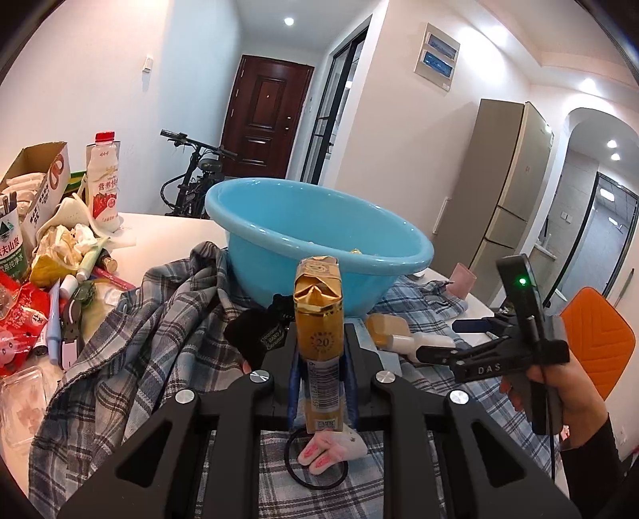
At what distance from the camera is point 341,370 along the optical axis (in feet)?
0.315

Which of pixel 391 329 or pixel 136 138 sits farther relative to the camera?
pixel 136 138

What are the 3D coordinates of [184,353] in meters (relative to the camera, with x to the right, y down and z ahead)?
(-0.109, 0.071, 0.171)

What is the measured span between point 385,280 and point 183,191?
4.311 ft

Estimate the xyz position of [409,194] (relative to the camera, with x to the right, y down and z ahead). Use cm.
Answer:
(66.5, -53.0, 165.1)

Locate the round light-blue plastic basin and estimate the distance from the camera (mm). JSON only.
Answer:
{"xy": [320, 248], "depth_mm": 189}

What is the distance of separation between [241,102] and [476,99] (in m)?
3.270

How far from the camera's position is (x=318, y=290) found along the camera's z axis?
0.282 ft

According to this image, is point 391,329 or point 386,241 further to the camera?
point 386,241

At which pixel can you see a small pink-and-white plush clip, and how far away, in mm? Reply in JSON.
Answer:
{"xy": [332, 449], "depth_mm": 144}

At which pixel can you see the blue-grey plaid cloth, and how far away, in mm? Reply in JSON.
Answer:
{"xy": [152, 319], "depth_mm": 193}

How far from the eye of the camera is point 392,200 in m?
1.658

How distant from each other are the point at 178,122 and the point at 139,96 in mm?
738

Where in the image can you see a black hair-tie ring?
(326, 487)

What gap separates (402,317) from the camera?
13.66 inches

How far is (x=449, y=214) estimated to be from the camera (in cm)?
170.0

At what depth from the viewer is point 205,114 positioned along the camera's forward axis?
206.6 centimetres

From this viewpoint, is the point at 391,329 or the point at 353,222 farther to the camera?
the point at 353,222

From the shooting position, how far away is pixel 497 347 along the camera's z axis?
17.6cm

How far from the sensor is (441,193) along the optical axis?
168.8cm
